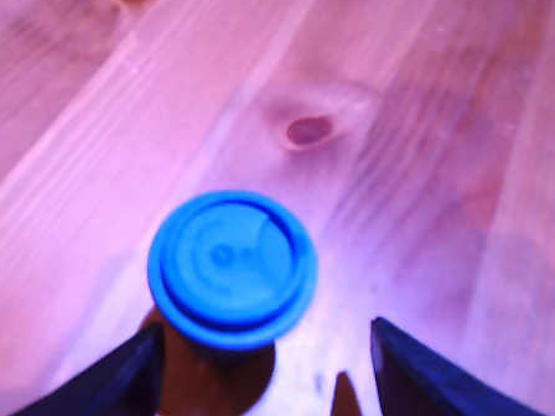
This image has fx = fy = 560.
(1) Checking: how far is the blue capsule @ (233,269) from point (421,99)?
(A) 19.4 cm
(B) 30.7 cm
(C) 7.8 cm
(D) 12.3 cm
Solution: (D) 12.3 cm
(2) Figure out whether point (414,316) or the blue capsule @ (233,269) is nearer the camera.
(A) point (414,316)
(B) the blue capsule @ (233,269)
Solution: (B) the blue capsule @ (233,269)
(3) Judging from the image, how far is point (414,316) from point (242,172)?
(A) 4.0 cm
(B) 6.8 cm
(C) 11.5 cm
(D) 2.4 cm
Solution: (B) 6.8 cm
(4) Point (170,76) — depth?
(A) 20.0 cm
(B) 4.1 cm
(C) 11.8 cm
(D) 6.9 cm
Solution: (A) 20.0 cm
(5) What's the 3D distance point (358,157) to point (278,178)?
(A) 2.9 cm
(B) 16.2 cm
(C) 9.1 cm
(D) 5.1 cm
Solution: (A) 2.9 cm
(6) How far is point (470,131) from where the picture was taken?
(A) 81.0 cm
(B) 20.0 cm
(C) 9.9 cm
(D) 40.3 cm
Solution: (B) 20.0 cm
